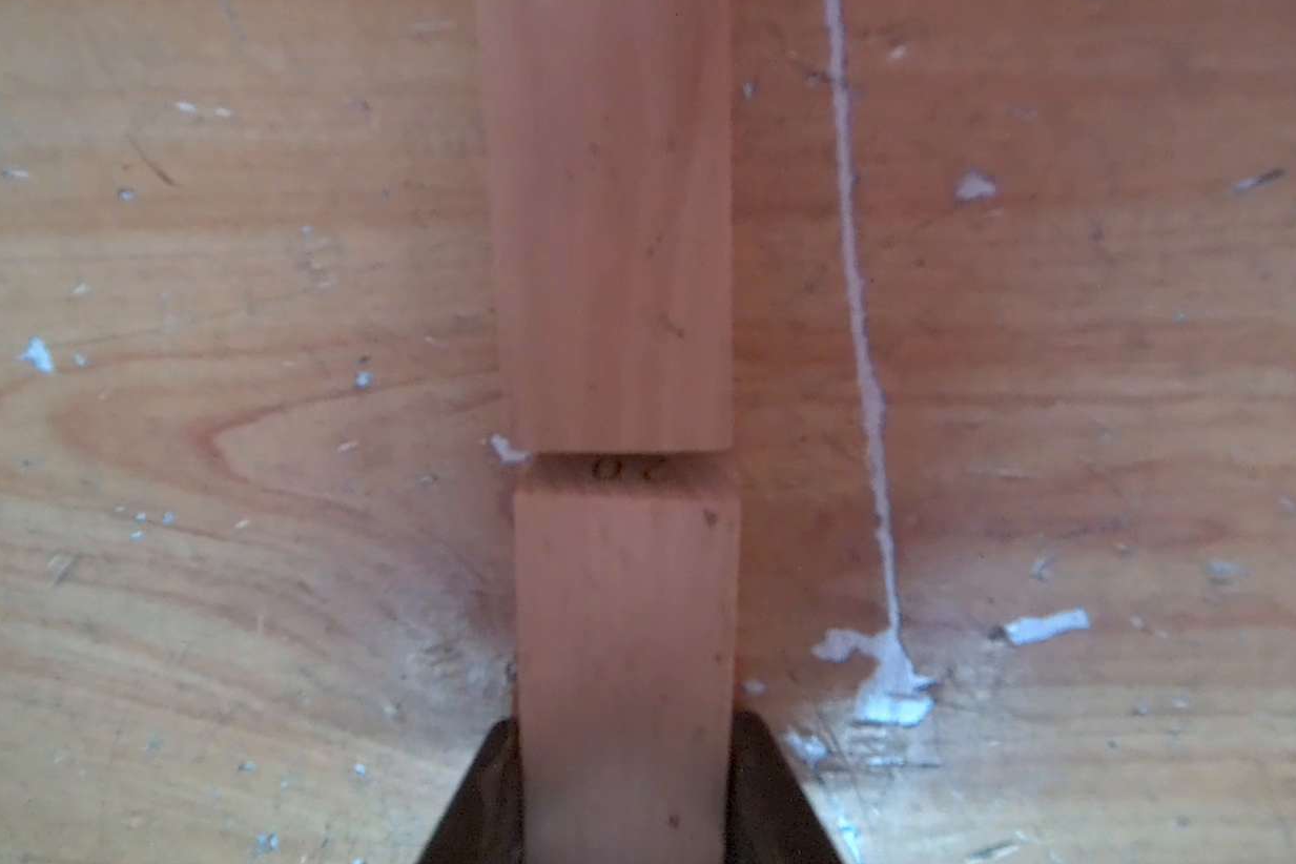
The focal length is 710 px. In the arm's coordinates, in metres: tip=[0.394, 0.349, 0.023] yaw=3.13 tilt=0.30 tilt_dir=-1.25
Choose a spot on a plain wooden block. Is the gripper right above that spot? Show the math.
Plain wooden block: at (626, 612)
Where the gripper would land: (633, 756)
Gap right in the image ≈ 0.000 m
Gap up in the image ≈ 0.025 m
Image right, in the arm's axes = (cos(yaw), sin(yaw)) = (cos(3.13), sin(3.13)) = (-1.000, 0.012)
Image up, in the arm's axes = (-sin(yaw), cos(yaw)) = (-0.012, -1.000)
Move = gap right × image right + gap up × image up = 0.000 × (-1.000, 0.012) + 0.025 × (-0.012, -1.000) = (0.000, -0.025) m
New position = tip + move = (0.394, 0.349) + (0.000, -0.025) = (0.394, 0.324) m
Distance to move = √(0.000² + (-0.025)²) = 0.025 m
Lined up (within 0.02 m)? 0.025 ≥ 0.02, so no
